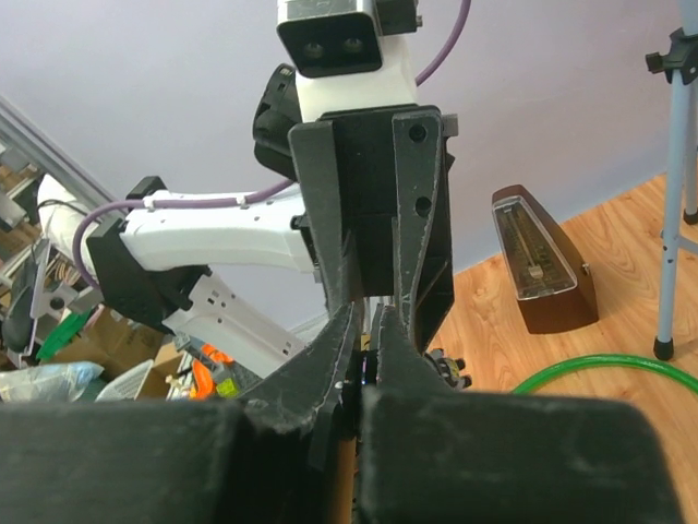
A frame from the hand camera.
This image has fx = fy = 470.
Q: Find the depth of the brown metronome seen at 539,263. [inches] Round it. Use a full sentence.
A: Along the camera's viewing axis, the brown metronome seen at 539,263 is 22 in out.
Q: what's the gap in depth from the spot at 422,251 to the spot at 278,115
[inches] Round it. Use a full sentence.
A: The range offset of the spot at 278,115 beyond the spot at 422,251 is 4 in.
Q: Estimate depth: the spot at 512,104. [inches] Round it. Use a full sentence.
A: Along the camera's viewing axis, the spot at 512,104 is 27 in out.
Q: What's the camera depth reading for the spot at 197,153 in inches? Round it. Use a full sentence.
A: From the lens, the spot at 197,153 is about 30 in away.
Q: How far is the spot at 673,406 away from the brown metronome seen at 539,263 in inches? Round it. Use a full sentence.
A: As the crow flies, the spot at 673,406 to the brown metronome seen at 539,263 is 8 in.
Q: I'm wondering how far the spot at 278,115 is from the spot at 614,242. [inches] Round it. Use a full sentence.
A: The spot at 614,242 and the spot at 278,115 are 22 in apart.
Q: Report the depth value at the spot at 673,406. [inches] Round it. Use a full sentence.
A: From the lens, the spot at 673,406 is about 18 in away.
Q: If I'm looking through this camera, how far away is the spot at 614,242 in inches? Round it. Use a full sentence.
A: Looking through the camera, the spot at 614,242 is about 26 in away.
